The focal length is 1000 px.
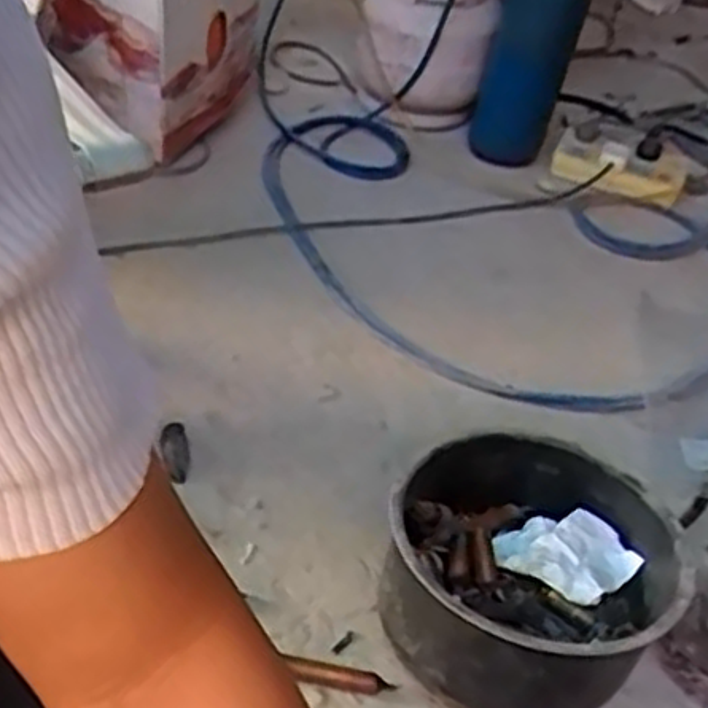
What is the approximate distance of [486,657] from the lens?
2.361ft

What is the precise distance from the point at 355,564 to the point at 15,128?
29.30 inches

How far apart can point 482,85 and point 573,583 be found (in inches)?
35.05

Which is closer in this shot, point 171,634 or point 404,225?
point 171,634

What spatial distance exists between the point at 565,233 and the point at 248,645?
113.9 centimetres

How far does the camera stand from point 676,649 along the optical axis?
0.850 metres

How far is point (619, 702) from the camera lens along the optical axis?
832 millimetres

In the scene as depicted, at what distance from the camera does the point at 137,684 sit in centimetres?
31.4

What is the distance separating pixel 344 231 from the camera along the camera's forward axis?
1.310 metres

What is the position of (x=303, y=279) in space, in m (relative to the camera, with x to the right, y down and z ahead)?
(-0.064, -0.088, 1.233)

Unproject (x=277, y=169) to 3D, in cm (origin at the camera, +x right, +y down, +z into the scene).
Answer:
(-10.5, -24.4, 138.0)

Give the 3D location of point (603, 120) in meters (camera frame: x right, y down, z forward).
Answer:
(0.377, -0.351, 1.641)

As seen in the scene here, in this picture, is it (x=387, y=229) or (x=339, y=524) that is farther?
(x=387, y=229)

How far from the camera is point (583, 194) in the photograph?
145.0cm

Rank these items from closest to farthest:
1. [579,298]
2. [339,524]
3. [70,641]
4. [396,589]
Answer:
[70,641]
[396,589]
[339,524]
[579,298]

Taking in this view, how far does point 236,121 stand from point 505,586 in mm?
848

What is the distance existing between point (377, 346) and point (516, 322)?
0.201 m

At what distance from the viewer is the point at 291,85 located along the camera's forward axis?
157.6 cm

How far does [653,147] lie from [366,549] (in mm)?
868

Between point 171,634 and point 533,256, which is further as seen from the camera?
point 533,256

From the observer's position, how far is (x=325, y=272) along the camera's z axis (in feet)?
4.006

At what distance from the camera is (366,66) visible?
1.530m

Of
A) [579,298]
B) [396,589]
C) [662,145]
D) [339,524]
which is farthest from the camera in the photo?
[662,145]
